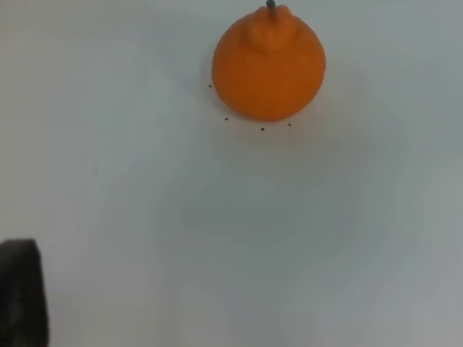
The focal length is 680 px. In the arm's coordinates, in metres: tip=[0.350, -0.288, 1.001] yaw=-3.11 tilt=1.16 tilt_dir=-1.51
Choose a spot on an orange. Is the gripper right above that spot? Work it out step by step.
Orange: at (268, 66)
Where the gripper would land: below the image
Gap right in the image ≈ -0.003 m
Gap up in the image ≈ 0.274 m
Image right, in the arm's axes = (cos(yaw), sin(yaw)) = (cos(-3.11), sin(-3.11)) = (-1.000, -0.032)
Image up, in the arm's axes = (-sin(yaw), cos(yaw)) = (0.032, -1.000)
Move = gap right × image right + gap up × image up = -0.003 × (-1.000, -0.032) + 0.274 × (0.032, -1.000) = (0.012, -0.274) m
Goal = tip + move = (0.350, -0.288) + (0.012, -0.274) = (0.362, -0.562) m
Length of the move = √(0.012² + (-0.274)²) = 0.274 m
Lined up (within 0.02 m)? 0.274 ≥ 0.02, so no
